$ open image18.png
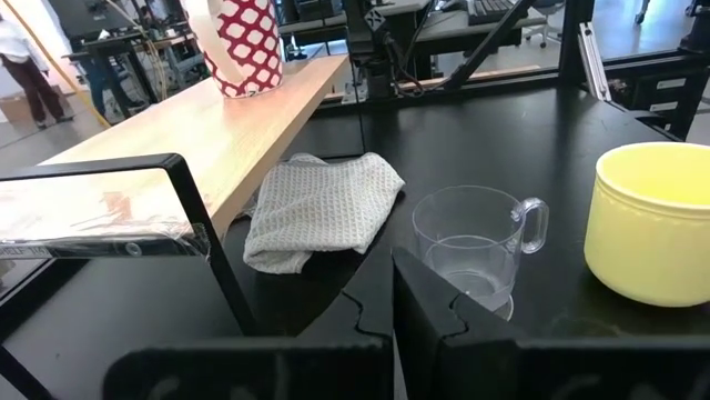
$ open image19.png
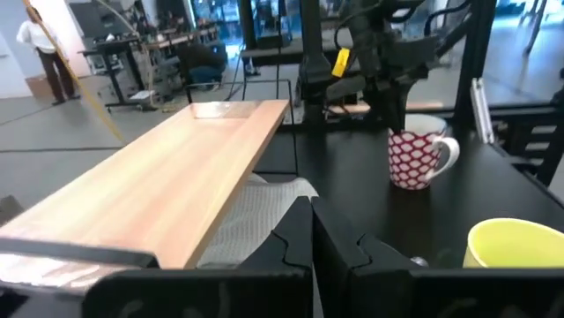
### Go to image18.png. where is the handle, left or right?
right

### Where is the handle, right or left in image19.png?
right

